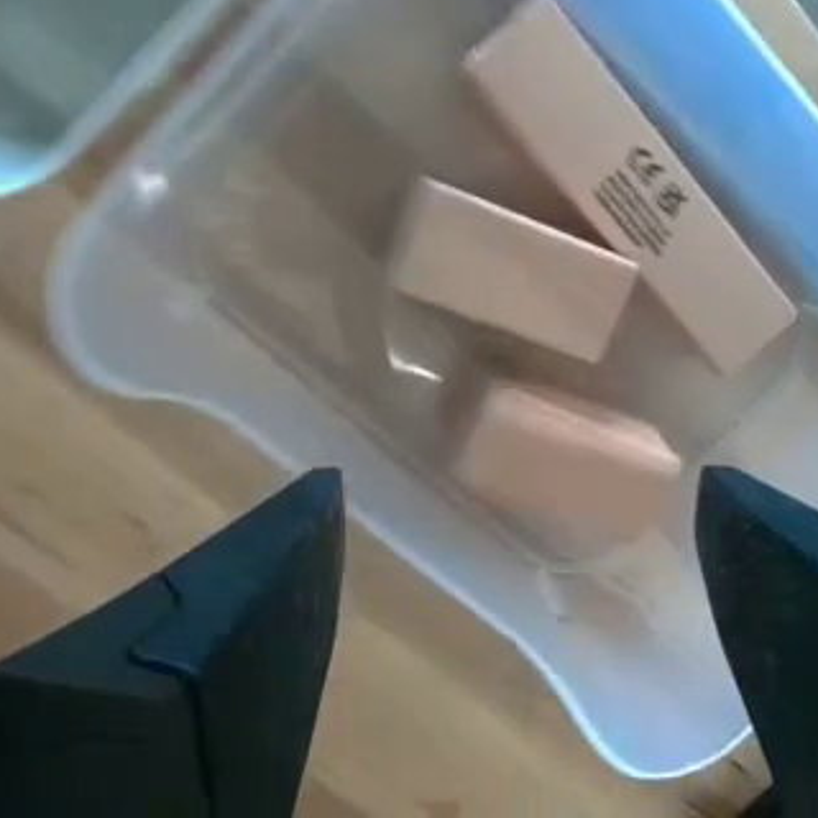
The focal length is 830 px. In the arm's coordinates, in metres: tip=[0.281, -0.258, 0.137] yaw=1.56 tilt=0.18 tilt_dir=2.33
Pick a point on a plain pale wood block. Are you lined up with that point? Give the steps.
Plain pale wood block: at (481, 264)
Spot straight below the gripper: (419, 310)
Error right in the image ≈ 0.012 m
Error up in the image ≈ 0.018 m
Image right, in the arm's axes = (cos(yaw), sin(yaw)) = (cos(1.56), sin(1.56)) = (0.011, 1.000)
Image up, in the arm's axes = (-sin(yaw), cos(yaw)) = (-1.000, 0.011)
Move = error right · image right + error up · image up = 0.012 · (0.011, 1.000) + 0.018 · (-1.000, 0.011) = (-0.018, 0.012) m
Goal = tip + move = (0.281, -0.258) + (-0.018, 0.012) = (0.263, -0.246) m
Length of the move = √((-0.018)² + 0.012²) = 0.022 m
Lined up (within 0.02 m)? 0.022 ≥ 0.02, so no
